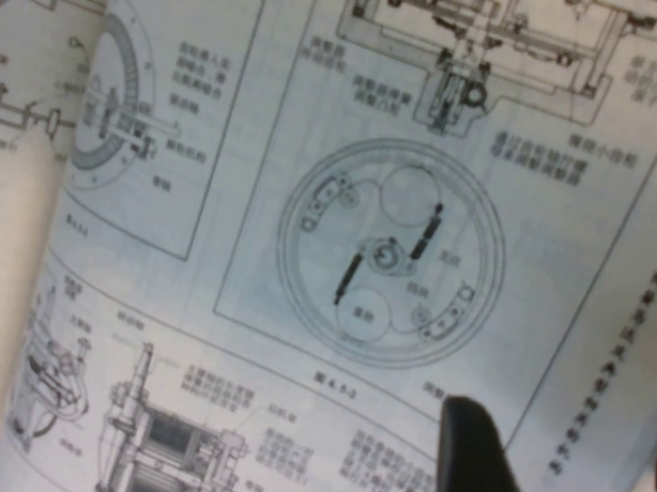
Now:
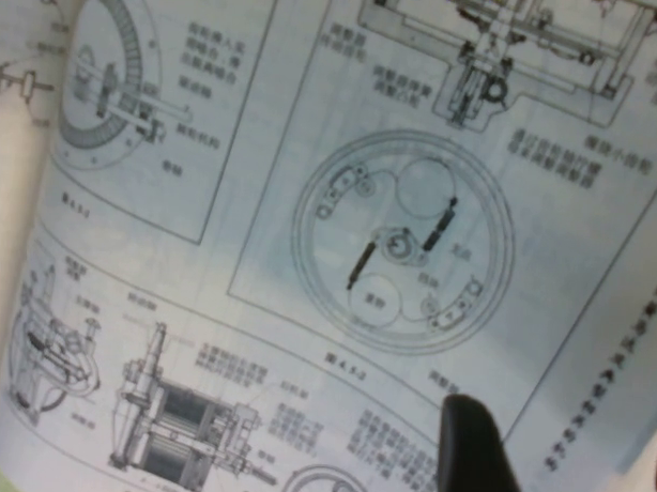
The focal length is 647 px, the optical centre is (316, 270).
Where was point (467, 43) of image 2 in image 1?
[444, 50]
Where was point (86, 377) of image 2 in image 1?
[75, 400]
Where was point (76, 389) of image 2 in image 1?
[66, 413]
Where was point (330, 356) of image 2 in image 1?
[318, 375]
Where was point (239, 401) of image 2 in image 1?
[225, 427]
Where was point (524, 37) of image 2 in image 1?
[501, 42]
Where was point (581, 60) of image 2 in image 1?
[559, 62]
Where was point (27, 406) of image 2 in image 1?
[21, 432]
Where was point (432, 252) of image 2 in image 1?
[420, 261]
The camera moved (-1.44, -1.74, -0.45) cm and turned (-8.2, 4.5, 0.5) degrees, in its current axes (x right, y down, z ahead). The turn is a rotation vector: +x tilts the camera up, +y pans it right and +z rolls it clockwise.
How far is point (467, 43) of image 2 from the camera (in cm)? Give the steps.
Match in image 1: (444, 50)
Lens distortion: small
With the camera's turn undone = (444, 50) rotated by (8.2, -4.5, -0.5) degrees = (396, -57)
Shift in y = -57 - 43 = -100 px
Pixels from centre = -57 - 270 = -327 px
Depth = (focal length * move down - pixels from centre * move ahead) / shift = (647 * (-1.74) - (-327) * (-0.45)) / (-100) = (-1125.78 - 147.15) / (-100) = -1272.93 / (-100) = 12.7 cm
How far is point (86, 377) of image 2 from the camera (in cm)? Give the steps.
Match in image 1: (75, 400)
Lens distortion: small
With the camera's turn undone = (75, 400) rotated by (8.2, -4.5, -0.5) degrees = (21, 311)
Shift in y = 311 - 377 = -66 px
Pixels from centre = 311 - 270 = 41 px
Depth = (focal length * move down - pixels from centre * move ahead) / shift = (647 * (-1.74) - 41 * (-0.45)) / (-66) = (-1125.78 - (-18.45)) / (-66) = -1107.33 / (-66) = 16.8 cm
